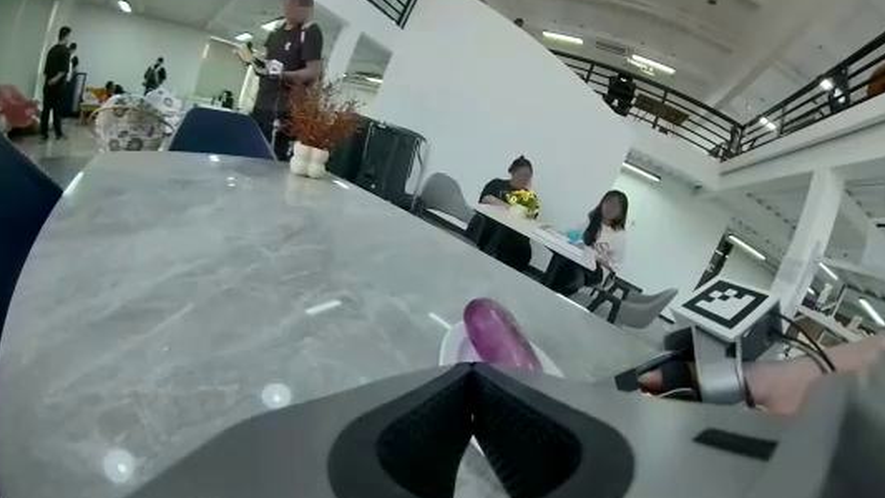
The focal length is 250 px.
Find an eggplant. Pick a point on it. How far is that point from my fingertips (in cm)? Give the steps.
Where the fingertips would meet: at (484, 357), depth ≈ 11.0 cm
Eggplant: at (493, 331), depth ≈ 22.1 cm
Forward = object depth - fingertip depth = 22.1 - 11.0 = 11.1 cm
Right of the fingertips ≈ 1.6 cm
Down from the fingertips ≈ 2.8 cm
Distance = √(forward² + right² + down²) = √(11.1² + 1.6² + 2.8²) = 11.6 cm
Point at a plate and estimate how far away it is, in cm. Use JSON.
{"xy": [457, 349], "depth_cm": 23.4}
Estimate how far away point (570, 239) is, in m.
1.342
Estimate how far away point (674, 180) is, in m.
4.195
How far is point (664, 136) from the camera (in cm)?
315.2
